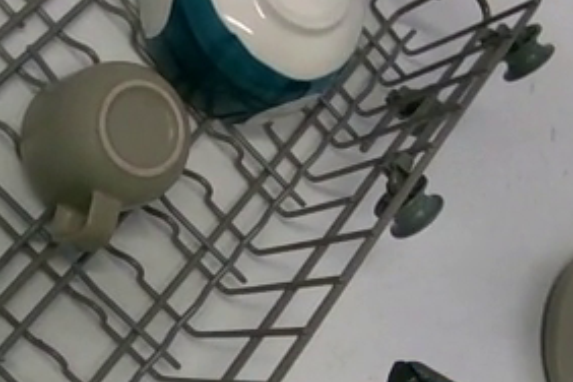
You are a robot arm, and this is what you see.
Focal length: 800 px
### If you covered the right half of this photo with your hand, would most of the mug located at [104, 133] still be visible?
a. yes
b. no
a. yes

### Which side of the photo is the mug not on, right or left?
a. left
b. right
b. right

